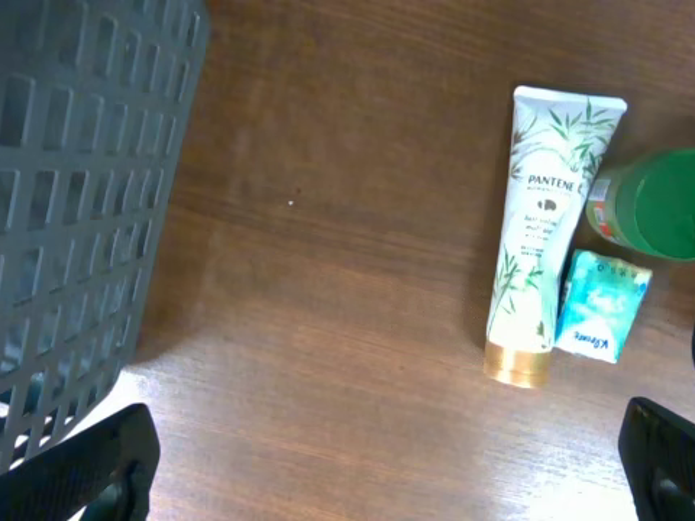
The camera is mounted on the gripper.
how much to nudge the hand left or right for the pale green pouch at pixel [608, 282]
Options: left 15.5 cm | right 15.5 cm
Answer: right 15.5 cm
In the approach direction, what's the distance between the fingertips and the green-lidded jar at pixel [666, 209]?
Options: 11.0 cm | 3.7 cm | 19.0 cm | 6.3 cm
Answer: 19.0 cm
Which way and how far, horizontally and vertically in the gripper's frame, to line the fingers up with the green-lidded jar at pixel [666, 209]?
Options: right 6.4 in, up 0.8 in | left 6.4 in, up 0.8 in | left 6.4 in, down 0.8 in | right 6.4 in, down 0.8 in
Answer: right 6.4 in, down 0.8 in
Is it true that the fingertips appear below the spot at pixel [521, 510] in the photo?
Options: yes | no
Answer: no
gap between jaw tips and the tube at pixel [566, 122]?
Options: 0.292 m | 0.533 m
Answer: 0.292 m
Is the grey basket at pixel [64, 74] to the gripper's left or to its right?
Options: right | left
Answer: left
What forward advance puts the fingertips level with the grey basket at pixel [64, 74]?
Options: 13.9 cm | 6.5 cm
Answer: 13.9 cm
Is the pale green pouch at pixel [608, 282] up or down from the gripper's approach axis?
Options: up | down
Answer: down
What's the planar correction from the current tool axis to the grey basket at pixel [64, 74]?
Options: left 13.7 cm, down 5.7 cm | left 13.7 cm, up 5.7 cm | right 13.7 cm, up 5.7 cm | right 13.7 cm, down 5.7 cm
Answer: left 13.7 cm, up 5.7 cm
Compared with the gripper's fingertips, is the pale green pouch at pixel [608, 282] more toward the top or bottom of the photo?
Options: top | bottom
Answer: top
